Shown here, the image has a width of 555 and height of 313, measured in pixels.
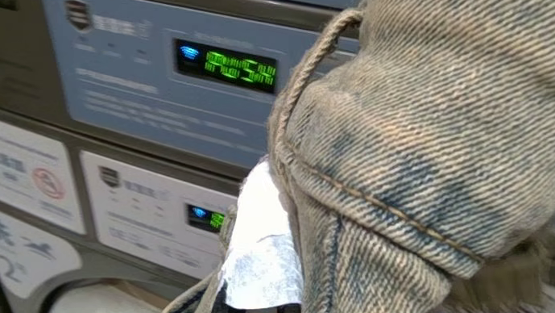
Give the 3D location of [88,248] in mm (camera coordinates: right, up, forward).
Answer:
(-184, -89, 498)

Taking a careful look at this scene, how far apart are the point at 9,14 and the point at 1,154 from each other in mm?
156

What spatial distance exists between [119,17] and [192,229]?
0.176 m

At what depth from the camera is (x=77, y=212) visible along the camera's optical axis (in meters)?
0.472

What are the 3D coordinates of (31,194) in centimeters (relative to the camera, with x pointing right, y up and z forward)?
(-23.5, -3.6, 48.9)

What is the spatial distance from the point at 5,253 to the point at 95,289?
119 mm

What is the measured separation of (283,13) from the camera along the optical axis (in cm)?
29.6

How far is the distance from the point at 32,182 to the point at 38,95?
0.108 metres

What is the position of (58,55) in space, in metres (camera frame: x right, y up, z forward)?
(-0.156, 0.072, 0.371)

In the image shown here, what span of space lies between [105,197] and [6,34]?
0.485 feet

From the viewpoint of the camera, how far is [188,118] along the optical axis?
0.359 metres

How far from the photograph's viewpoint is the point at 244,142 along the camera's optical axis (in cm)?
35.5

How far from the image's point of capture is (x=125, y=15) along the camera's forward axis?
1.088ft

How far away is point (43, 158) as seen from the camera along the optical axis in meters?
0.450

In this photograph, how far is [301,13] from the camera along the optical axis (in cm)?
29.2

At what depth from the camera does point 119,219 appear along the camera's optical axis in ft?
1.483

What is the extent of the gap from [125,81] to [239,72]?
0.288 ft

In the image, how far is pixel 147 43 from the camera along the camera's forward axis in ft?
1.106
